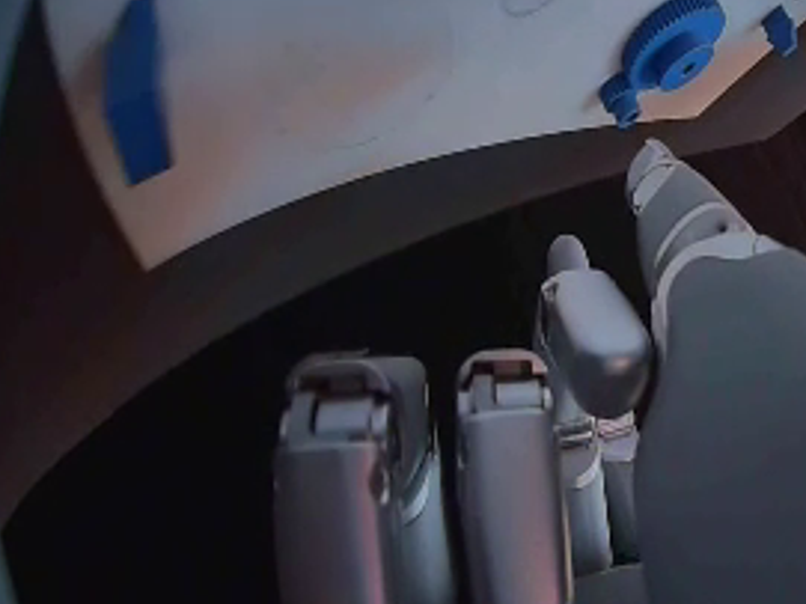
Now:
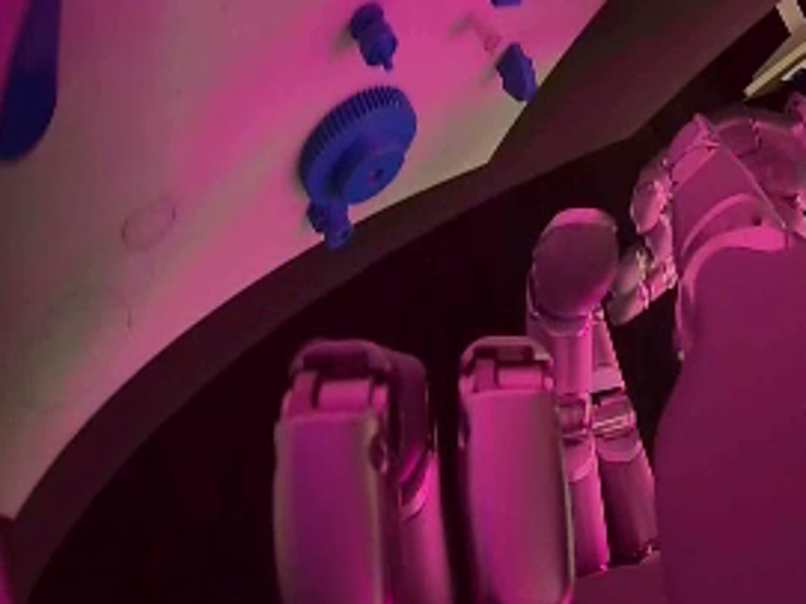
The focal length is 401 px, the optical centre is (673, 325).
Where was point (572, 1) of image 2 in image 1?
out of view
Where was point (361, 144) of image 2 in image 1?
[686, 37]
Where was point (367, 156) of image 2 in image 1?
[690, 49]
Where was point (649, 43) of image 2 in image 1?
out of view
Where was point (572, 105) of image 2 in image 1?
[762, 88]
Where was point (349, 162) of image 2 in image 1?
[674, 49]
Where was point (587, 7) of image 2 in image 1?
out of view
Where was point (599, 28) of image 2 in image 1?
out of view
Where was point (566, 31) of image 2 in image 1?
out of view
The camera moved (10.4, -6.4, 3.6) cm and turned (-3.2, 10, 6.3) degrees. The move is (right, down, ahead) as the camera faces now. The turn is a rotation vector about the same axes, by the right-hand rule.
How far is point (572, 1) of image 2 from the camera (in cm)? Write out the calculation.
Same point in image 1: out of view, so can't triangulate
Depth by eye ≈ 20.2 cm
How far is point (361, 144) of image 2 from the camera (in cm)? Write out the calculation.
Same point in image 1: (686, 37)
Lens distortion: too large to triangulate
Depth by eye ≈ 13.8 cm
